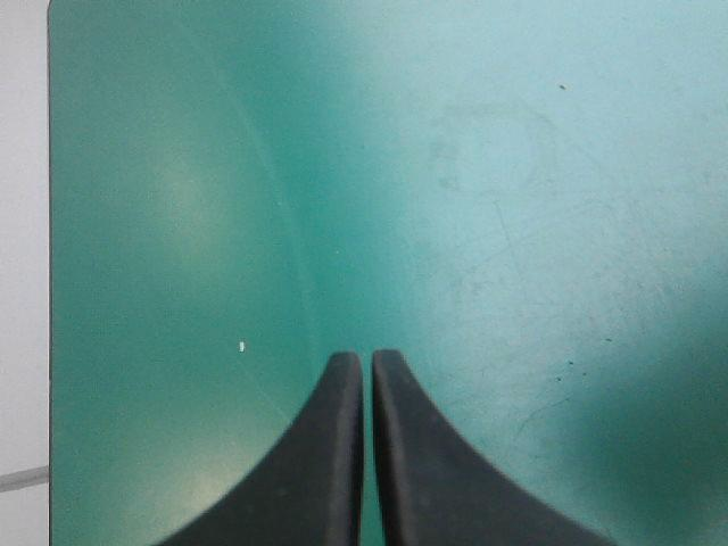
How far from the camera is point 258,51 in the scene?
0.48 m

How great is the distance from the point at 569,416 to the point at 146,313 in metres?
0.31

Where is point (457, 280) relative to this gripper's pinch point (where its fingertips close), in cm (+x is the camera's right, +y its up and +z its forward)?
(6.8, 0.6, 28.0)

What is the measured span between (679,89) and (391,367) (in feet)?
1.36

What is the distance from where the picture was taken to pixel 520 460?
361mm

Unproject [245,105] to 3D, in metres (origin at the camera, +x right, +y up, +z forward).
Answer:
(-0.095, 0.116, 0.469)

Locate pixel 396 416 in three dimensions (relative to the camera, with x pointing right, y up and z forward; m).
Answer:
(0.006, -0.027, 0.088)

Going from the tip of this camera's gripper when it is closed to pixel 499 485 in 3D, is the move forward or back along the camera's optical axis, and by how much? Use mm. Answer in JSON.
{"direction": "back", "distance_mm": 50}

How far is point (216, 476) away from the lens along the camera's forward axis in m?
0.38

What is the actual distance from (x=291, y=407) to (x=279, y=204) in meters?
0.15

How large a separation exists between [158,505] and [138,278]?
16.3cm

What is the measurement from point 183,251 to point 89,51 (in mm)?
220

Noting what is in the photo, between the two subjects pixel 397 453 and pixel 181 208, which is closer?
pixel 397 453

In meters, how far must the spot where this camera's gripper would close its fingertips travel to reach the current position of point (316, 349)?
0.28

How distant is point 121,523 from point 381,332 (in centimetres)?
21.6

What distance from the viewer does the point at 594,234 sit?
39.8cm

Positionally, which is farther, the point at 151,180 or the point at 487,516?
the point at 151,180

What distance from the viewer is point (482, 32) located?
0.46 metres

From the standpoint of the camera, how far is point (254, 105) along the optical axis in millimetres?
467

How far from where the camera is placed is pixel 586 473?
35.5 centimetres

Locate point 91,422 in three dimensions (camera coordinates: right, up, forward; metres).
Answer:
(-0.191, -0.127, 0.405)

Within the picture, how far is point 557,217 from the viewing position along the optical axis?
40.5cm

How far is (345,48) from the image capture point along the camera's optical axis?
1.551 feet

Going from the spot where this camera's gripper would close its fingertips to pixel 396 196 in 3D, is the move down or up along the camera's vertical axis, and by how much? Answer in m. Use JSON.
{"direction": "up", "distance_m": 0.069}

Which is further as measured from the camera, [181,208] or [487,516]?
[181,208]
